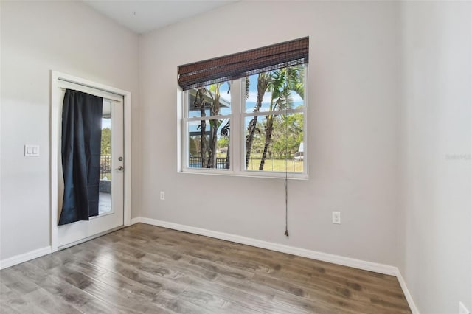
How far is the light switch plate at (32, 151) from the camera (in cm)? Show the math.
Edges: (24, 150), (39, 150)
Actual span ~ 15.4 cm
Span in the image = 39 - 24 = 15 px
Focal length ~ 220 px
Distance from the camera = focal length * actual span / span in the image = 220 * 15.4 / 15 = 225.9 cm
